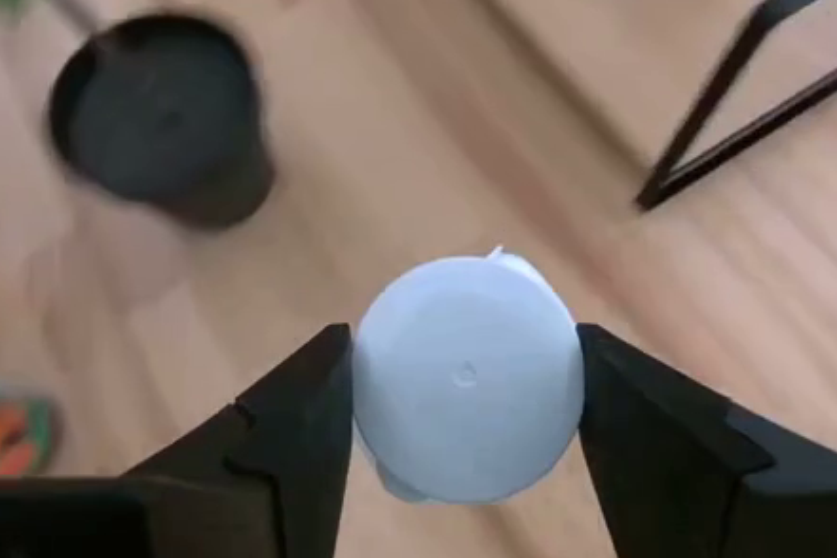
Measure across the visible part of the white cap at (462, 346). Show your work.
Actual span ≈ 4.0 cm
Opposite edges: (451, 259), (484, 502)
Span in the image = sqrt((484 - 451)^2 + (502 - 259)^2) = 245 px
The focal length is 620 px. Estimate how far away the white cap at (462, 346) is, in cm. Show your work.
Depth = focal length * actual span / span in the image = 620 * 4.0 / 245 = 10.1 cm
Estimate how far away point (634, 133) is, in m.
0.367
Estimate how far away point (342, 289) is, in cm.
39.4
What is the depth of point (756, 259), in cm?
38.0
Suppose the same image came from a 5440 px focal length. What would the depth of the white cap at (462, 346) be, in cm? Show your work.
Depth = focal length * actual span / span in the image = 5440 * 4.0 / 245 = 88.8 cm
